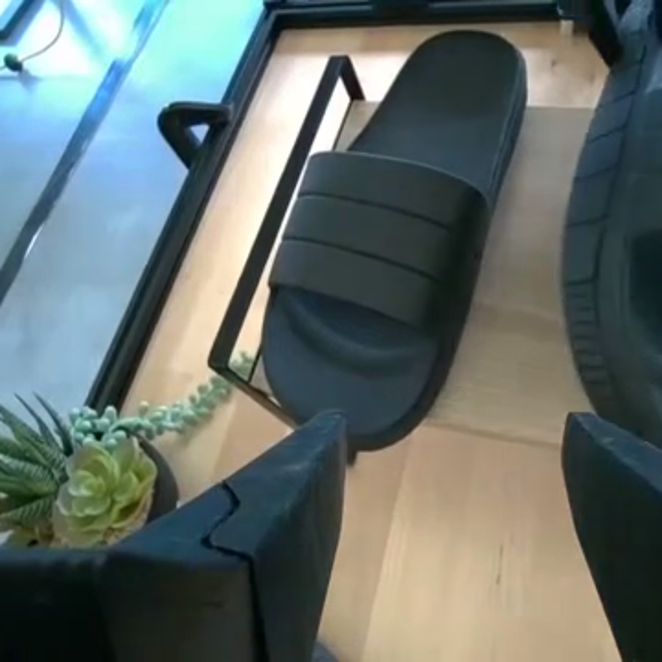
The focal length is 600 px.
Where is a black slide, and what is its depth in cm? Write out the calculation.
Position in the image: (376, 265)
Endpoints: (296, 200), (478, 260)
Apparent size = sqrt((478 - 296)^2 + (260 - 200)^2) = 192 px
Real size: about 8.5 cm
Depth = focal length * real size / apparent size = 600 * 8.5 / 192 = 26.6 cm
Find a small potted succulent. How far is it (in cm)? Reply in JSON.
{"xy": [70, 477], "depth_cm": 36.7}
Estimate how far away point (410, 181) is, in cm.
24.9
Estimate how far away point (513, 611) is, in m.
0.353
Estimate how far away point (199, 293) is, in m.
0.515
